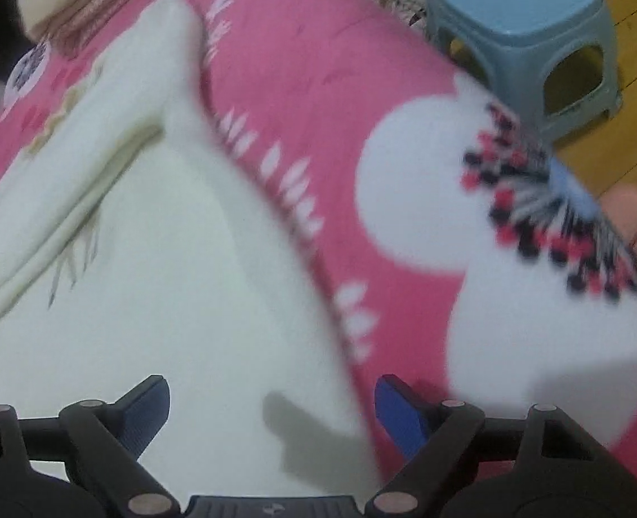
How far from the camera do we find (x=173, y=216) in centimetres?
26.7

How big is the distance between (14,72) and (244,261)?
2.941 feet

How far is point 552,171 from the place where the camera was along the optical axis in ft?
0.63

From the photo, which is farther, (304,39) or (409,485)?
(304,39)

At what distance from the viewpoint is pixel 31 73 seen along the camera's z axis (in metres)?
0.63

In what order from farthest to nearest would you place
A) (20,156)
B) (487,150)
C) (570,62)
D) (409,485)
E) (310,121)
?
1. (570,62)
2. (20,156)
3. (310,121)
4. (487,150)
5. (409,485)

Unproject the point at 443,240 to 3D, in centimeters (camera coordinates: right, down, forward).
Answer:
(5.9, -0.9, 19.3)

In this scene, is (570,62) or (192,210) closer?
(192,210)

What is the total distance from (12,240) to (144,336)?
252 millimetres

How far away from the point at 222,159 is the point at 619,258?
0.747 ft

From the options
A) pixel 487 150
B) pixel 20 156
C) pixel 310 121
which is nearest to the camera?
pixel 487 150

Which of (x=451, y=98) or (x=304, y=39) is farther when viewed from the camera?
(x=304, y=39)

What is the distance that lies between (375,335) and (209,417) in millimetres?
101

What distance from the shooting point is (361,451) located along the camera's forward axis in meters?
0.17

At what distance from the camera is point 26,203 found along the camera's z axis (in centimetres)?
37.0

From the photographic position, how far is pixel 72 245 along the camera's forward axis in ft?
1.08

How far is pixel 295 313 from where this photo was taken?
0.21 meters

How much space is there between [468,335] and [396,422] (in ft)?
0.25

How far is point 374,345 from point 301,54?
0.21 meters

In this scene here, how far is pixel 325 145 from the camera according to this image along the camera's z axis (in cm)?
24.1

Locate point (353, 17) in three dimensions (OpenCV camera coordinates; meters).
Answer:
(0.031, -0.181, 0.280)

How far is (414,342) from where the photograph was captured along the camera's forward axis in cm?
18.3

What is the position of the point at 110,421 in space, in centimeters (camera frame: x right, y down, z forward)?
(-4.8, 3.8, 8.4)
